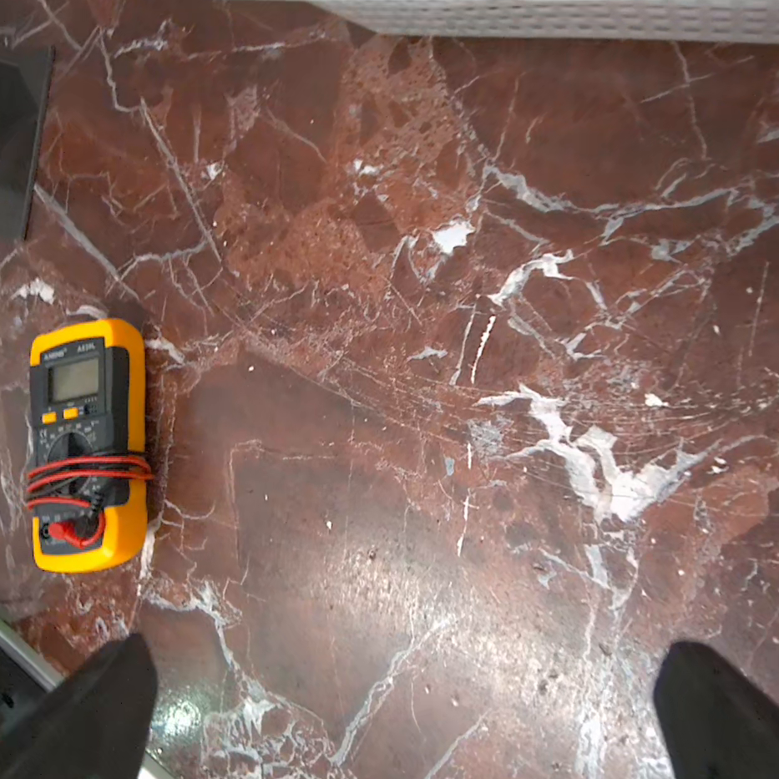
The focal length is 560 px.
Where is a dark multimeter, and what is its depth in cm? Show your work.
Position in the image: (88, 477)
Edges: (32, 445), (144, 445)
Apparent span = 144 - 32 = 112 px
Actual span ≈ 7.0 cm
Depth = focal length * actual span / apparent span = 560 * 7.0 / 112 = 35.0 cm
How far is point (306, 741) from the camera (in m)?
0.305
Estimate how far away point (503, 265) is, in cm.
27.3
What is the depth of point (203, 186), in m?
0.365
